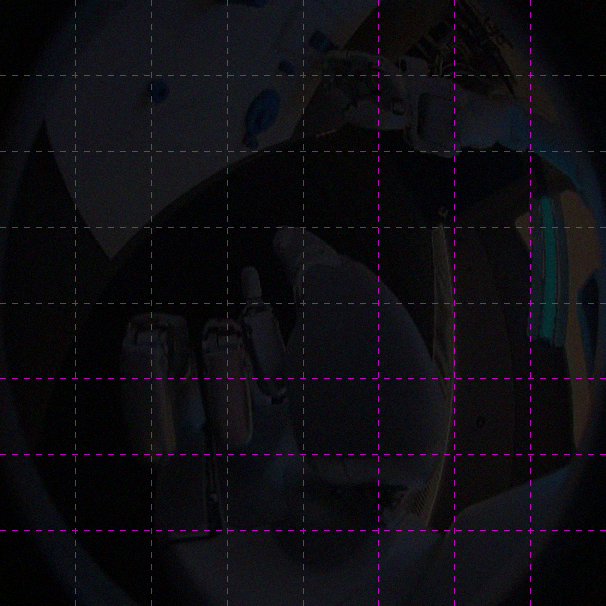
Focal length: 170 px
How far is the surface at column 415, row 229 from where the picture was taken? 5.4 ft
